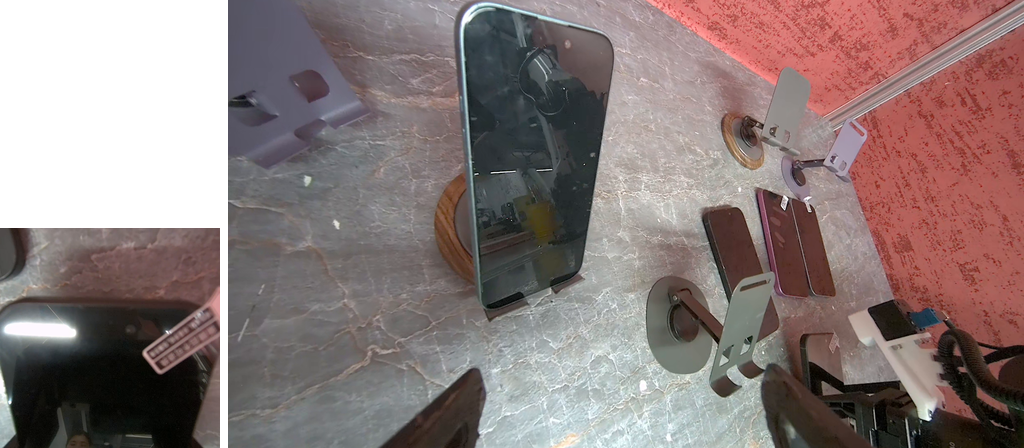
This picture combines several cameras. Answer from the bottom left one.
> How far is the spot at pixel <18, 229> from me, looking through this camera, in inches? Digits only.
2.8
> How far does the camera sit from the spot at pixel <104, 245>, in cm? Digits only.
7.5
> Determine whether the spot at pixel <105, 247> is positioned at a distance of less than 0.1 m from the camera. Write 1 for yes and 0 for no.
1
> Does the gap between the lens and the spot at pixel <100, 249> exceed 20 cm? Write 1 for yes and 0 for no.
0
